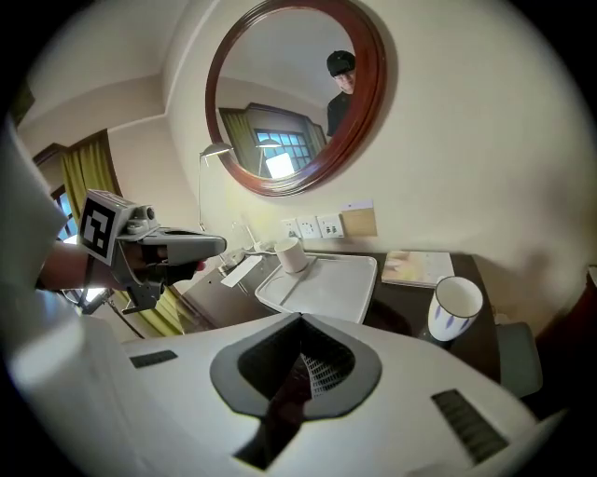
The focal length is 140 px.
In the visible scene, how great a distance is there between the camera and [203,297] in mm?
531

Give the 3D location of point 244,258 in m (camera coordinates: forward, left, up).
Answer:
(0.748, 0.305, -0.096)

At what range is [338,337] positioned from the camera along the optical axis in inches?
2.77

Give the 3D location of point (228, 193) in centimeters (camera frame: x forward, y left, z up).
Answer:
(76.9, 43.2, 29.0)

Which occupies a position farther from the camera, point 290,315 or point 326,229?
point 326,229

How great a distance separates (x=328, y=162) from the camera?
355 mm

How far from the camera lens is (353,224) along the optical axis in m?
0.433

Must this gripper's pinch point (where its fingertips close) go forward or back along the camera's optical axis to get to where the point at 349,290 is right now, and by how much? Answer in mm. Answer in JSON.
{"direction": "forward", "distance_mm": 217}

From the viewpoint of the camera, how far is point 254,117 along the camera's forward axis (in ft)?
1.325

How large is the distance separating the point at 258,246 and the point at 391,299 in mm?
627

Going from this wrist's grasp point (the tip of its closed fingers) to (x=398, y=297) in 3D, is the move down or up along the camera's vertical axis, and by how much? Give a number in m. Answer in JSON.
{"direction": "down", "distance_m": 0.071}

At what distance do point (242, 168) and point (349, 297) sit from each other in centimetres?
65.2

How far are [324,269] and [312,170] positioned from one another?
1.000ft

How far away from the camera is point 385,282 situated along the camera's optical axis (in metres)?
0.307

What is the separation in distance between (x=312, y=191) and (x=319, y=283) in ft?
0.978

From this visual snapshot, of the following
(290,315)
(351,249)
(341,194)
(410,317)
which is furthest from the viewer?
(351,249)

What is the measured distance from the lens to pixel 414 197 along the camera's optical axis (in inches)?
11.42

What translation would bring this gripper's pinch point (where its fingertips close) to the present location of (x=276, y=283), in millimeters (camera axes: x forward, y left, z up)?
(329, 67, -82)

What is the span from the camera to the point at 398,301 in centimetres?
25.3

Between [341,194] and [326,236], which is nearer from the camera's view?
[341,194]

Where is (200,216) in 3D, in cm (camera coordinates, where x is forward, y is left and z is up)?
(63.6, 51.7, 12.9)

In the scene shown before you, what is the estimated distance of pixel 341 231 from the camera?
466 mm

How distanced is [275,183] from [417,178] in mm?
448

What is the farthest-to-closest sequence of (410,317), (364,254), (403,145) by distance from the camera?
(364,254), (403,145), (410,317)

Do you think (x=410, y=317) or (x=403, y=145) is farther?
(x=403, y=145)

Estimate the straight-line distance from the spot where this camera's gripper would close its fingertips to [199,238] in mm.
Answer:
119

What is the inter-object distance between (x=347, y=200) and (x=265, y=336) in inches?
16.29
